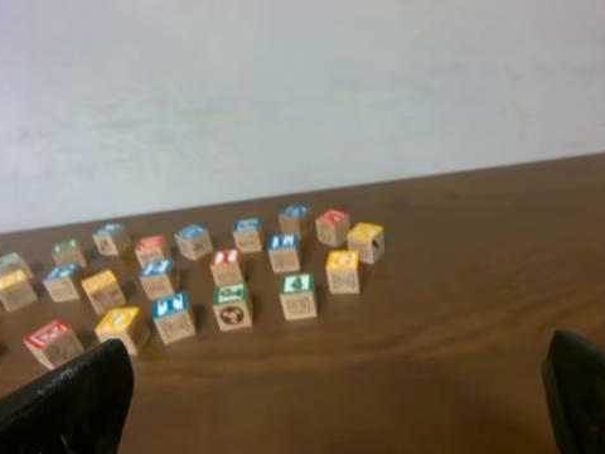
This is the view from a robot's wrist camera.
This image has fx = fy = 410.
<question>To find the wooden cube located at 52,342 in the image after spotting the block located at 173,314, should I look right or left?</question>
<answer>Left.</answer>
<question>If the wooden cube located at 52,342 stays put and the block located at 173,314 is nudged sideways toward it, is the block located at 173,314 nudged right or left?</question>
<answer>Left.</answer>
